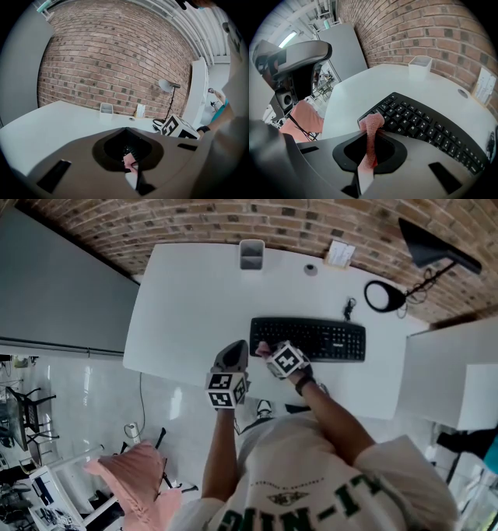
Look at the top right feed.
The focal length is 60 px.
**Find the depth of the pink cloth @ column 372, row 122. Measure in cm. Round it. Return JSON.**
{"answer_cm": 10}

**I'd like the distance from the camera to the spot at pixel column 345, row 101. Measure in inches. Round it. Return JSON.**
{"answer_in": 10}

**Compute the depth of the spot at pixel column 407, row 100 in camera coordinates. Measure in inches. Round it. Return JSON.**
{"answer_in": 5}

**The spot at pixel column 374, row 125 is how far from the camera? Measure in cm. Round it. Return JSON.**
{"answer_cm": 10}

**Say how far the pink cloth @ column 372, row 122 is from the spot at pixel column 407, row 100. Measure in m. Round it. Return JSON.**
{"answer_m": 0.10}

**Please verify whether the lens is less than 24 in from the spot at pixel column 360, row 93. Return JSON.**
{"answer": true}

